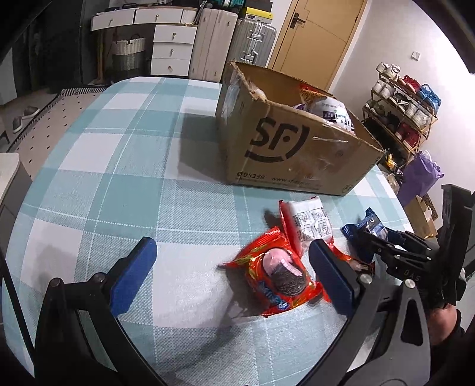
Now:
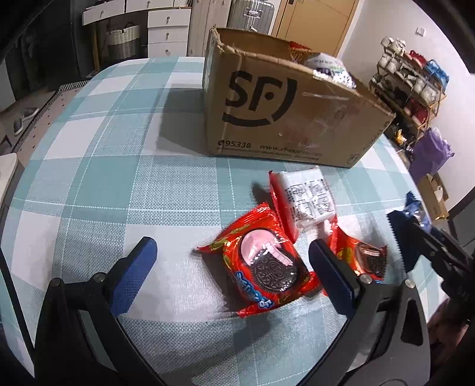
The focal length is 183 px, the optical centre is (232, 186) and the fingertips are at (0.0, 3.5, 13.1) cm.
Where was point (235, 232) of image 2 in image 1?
[256, 250]
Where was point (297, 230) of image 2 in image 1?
[302, 249]
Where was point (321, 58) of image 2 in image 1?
[327, 102]
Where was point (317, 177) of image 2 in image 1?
[318, 205]
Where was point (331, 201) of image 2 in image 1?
[329, 225]
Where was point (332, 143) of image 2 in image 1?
[331, 176]
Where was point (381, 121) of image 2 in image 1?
[373, 157]
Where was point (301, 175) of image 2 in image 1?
[306, 204]
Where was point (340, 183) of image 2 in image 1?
[336, 209]
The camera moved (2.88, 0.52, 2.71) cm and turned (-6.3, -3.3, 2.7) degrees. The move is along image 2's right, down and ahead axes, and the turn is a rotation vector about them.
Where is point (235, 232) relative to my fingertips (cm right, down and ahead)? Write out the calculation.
Match in image 1: (256, 250)
Lens distortion: small
With the camera's turn undone = (256, 250) rotated by (6.3, 3.3, -2.7) degrees = (268, 227)
Parallax in x = 268 - 235 = 33 px
Pixels from centre = 268 - 232 = 36 px
Depth = (focal length × move right - pixels from centre × move ahead) / parallax = (183 × 2.88 - 36 × 2.71) / 33 = (527.04 - 97.56) / 33 = 429.48 / 33 = 13.0 cm
Right of the camera = (x - centre x) × depth / focal length = (235 - 232) × 13.0 / 183 = 0.2 cm
Down from the camera = (y - centre y) × depth / focal length = (232 - 186) × 13.0 / 183 = 3.3 cm
Offset = (right, down, depth) - fingertips = (0.2, 3.3, 13.0) - (0.0, 3.5, 13.1) = (0.2, -0.2, -0.1) cm
Would closing now pinch that exact spot? yes
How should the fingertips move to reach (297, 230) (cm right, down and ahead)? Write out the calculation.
Match in image 1: (302, 249)
Lens distortion: too large to triangulate
Estimated depth ≈ 14.0 cm
Right of the camera ≈ 5.3 cm
Down from the camera ≈ 3.5 cm
Offset = (right, down, depth) - fingertips = (5.3, 3.5, 14.0) - (0.0, 3.5, 13.1) = (5.3, 0.0, 0.9) cm
Would closing now pinch that exact spot? no
